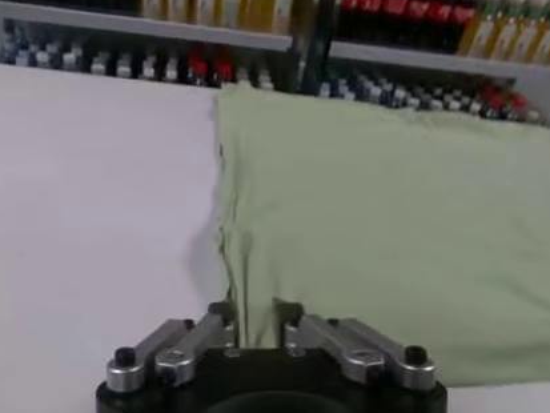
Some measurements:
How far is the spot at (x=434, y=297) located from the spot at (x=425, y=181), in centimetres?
18.0
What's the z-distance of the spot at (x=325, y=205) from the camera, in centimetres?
41.1
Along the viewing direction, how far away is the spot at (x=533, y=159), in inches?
22.9
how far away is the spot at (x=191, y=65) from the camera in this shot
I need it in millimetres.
1286
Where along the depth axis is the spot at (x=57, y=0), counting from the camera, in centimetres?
109.1
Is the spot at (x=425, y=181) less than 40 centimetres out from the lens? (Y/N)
N
